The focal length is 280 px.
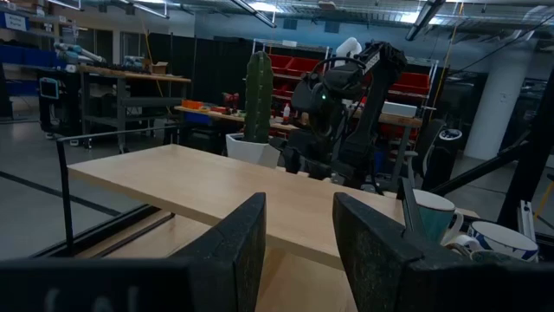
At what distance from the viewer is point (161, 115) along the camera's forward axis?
3386 millimetres

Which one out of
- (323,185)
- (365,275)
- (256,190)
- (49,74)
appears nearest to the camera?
(365,275)

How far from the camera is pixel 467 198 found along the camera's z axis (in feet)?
10.041

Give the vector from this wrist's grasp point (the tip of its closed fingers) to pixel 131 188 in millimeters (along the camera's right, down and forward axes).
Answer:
(-171, 14, 194)

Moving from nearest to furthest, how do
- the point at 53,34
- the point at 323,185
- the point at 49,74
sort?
the point at 323,185 < the point at 49,74 < the point at 53,34

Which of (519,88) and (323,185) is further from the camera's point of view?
(519,88)

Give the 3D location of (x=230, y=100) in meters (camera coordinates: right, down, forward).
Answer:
(-0.536, -0.649, 3.124)

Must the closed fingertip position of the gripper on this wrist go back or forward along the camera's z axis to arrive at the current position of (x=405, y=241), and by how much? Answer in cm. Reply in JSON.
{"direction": "back", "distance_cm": 4.2}

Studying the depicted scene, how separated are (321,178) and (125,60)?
428.4 cm

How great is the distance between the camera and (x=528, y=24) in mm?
3402

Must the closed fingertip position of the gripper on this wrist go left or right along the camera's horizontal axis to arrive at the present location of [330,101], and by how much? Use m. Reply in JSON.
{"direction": "right", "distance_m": 0.085}

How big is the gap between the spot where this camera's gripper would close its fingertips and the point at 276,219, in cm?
17.8

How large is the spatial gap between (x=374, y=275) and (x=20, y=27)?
473.9 centimetres

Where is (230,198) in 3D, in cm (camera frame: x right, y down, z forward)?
(-5.3, 4.5, 31.1)

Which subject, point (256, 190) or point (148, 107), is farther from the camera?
point (148, 107)

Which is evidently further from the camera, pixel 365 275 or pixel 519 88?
pixel 519 88

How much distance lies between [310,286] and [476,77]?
441.8 centimetres

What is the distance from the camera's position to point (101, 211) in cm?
200.9

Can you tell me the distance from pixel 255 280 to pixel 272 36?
4733 mm

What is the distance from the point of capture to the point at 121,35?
13.107 ft

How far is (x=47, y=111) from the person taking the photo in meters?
3.285

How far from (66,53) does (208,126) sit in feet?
6.372

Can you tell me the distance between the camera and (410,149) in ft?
9.449

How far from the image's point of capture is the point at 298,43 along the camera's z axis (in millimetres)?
4322

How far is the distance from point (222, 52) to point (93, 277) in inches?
170.51

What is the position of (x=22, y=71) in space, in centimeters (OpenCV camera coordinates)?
(-314.0, -106.6, 340.6)

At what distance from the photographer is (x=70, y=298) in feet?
0.114
